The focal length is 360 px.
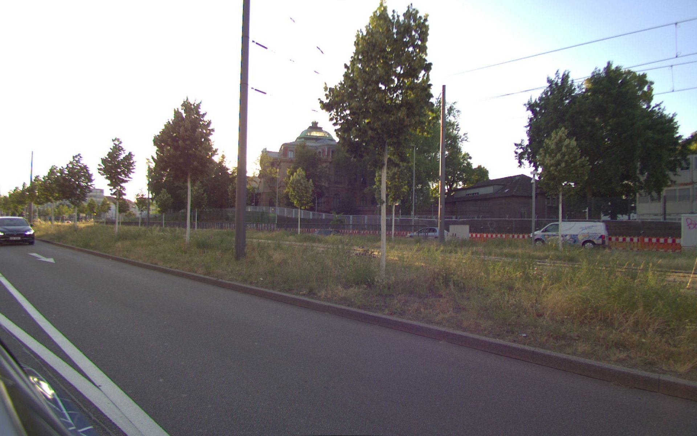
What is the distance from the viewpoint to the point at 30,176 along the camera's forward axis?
151ft

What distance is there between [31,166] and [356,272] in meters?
55.9

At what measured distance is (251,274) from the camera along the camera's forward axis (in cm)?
886

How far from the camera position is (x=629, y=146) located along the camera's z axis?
34.9 meters

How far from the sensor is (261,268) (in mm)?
9345

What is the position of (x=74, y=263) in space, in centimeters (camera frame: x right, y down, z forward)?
(-901, 154, 1216)

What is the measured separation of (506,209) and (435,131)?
5604 centimetres

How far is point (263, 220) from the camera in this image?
61.4m

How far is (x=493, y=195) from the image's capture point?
62.3 m

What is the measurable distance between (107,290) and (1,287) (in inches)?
102

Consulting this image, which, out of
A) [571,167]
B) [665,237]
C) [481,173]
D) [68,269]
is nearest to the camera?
[68,269]

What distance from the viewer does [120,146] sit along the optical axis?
21.4 meters

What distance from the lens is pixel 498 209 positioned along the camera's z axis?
200ft

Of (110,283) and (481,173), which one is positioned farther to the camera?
(481,173)

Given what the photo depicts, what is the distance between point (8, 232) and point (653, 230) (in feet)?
140

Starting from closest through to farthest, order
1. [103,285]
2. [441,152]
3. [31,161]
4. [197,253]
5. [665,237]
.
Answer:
[103,285] → [197,253] → [441,152] → [665,237] → [31,161]

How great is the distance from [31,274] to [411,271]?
10218 millimetres

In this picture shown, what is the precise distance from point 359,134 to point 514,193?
55830 mm

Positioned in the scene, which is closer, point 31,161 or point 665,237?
point 665,237

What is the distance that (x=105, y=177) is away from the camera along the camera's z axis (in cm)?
2072

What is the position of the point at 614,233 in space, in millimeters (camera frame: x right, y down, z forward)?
(17279, 1029, 23100)

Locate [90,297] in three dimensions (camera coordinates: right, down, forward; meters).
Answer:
(-4.86, 1.50, 6.98)

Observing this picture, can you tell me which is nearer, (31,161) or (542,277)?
(542,277)
